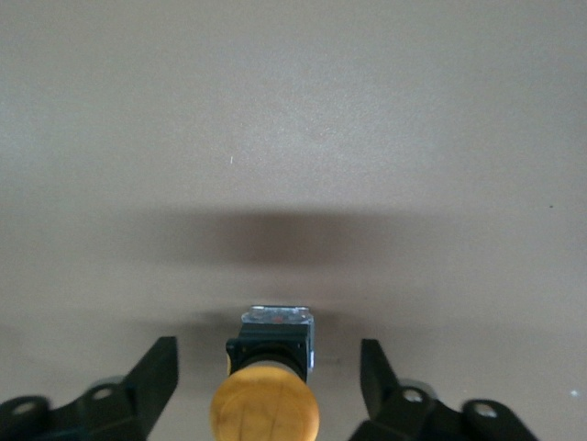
Depth reading at the yellow button?
a) 4.8 inches b) 2.2 inches c) 10.5 inches d) 23.1 inches

a

